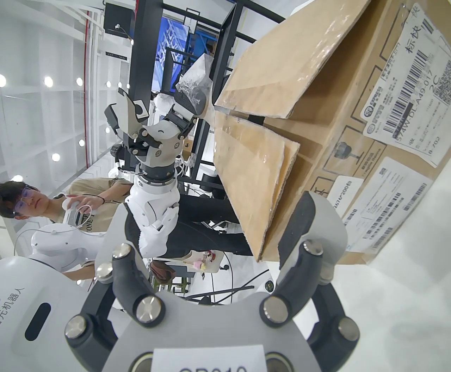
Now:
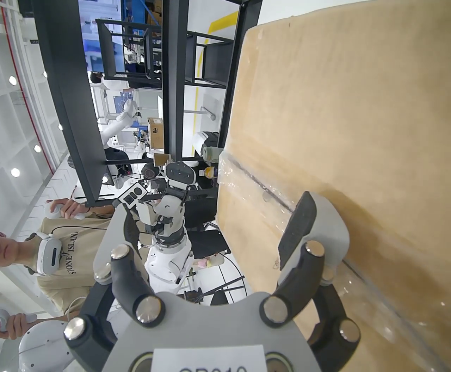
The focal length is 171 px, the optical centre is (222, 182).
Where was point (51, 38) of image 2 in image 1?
[138, 50]
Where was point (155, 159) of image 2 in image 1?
[181, 154]
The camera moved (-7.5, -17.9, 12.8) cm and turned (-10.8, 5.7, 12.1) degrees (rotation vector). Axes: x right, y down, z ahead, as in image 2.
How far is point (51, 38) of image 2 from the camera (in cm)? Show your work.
Match in image 1: (138, 50)
Lens distortion: too large to triangulate
Depth ~ 36.3 cm
